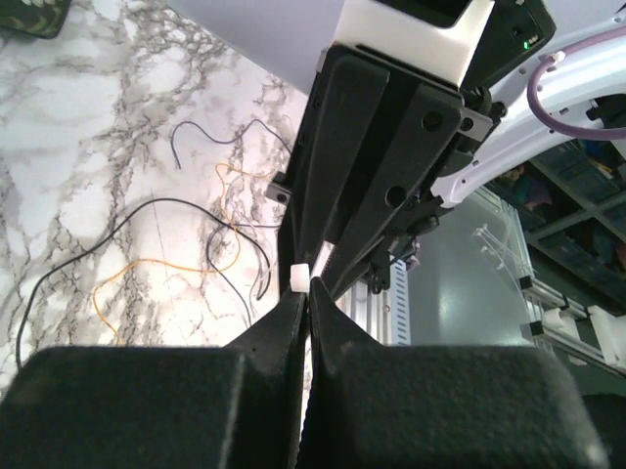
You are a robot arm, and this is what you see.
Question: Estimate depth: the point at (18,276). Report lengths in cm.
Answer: 33.3 cm

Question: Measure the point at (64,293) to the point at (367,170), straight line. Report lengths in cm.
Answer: 32.1 cm

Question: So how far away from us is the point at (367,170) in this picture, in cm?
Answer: 16.5 cm

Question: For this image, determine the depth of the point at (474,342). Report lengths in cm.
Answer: 68.6 cm

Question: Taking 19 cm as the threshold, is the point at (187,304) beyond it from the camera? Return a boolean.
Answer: true

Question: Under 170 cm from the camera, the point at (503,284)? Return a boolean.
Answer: true

